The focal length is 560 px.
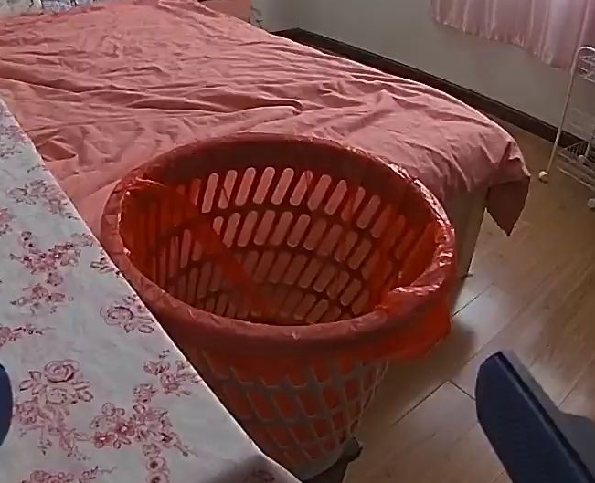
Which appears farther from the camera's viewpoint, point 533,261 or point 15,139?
point 533,261

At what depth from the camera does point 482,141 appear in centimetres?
124.9

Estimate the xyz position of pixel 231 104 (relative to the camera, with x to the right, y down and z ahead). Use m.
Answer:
(-0.152, -0.321, 1.287)

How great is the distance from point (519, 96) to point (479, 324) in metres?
1.530

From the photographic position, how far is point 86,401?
0.271m

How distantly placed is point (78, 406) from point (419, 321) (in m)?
0.227

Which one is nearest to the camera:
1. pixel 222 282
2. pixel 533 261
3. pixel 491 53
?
pixel 222 282

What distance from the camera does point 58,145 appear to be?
1036 mm

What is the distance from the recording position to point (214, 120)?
1192 millimetres

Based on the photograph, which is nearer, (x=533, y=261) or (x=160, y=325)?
(x=160, y=325)

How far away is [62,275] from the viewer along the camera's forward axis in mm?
350

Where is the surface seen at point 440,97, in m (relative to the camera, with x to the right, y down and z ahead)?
(0.376, -0.370, 1.399)

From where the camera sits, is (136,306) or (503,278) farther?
(503,278)

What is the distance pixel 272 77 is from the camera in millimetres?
1446

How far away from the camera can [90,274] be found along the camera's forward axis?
354mm

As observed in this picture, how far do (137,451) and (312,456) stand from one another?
28.0 cm

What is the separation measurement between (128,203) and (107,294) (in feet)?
0.426

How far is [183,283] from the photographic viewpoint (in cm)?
56.1

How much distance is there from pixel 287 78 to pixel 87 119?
54.8cm

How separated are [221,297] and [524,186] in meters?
1.022

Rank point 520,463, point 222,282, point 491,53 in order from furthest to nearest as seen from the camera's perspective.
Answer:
point 491,53 → point 222,282 → point 520,463

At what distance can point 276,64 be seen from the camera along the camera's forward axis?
1547 mm

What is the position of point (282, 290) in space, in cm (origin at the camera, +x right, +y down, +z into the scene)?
(-1.6, 5.6, 63.7)
